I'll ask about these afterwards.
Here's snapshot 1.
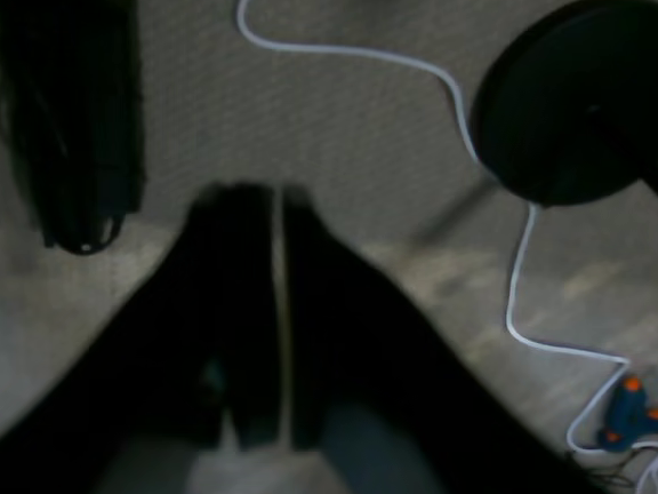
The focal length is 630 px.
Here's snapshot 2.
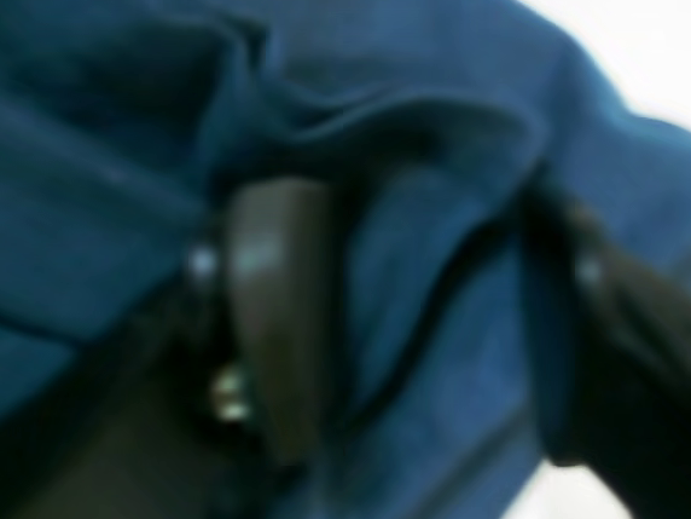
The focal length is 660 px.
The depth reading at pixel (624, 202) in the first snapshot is 29.5 inches.
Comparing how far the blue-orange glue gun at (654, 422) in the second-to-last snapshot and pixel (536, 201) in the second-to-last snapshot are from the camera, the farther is the blue-orange glue gun at (654, 422) in the second-to-last snapshot.
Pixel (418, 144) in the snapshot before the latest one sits 26.1 inches from the camera.
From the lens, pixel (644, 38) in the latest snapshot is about 4.8 inches away.
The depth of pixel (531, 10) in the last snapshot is 4.5 inches.
